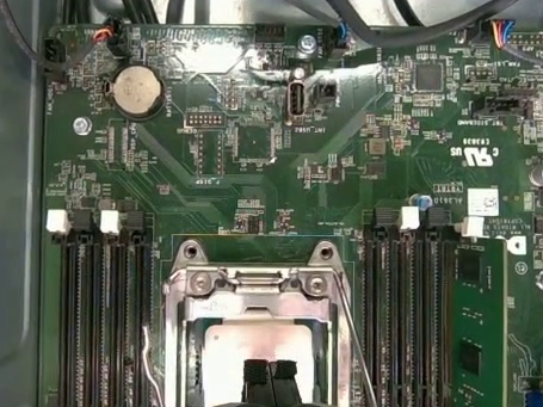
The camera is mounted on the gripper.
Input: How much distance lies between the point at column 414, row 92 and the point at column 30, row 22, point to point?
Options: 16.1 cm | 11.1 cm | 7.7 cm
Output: 16.1 cm
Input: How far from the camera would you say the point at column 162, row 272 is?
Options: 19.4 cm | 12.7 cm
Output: 19.4 cm
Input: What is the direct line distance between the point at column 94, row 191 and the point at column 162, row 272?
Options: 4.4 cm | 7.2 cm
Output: 4.4 cm
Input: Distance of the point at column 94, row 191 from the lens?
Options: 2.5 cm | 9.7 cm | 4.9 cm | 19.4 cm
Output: 19.4 cm
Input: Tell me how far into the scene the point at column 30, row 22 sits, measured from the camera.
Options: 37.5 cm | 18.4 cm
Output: 18.4 cm
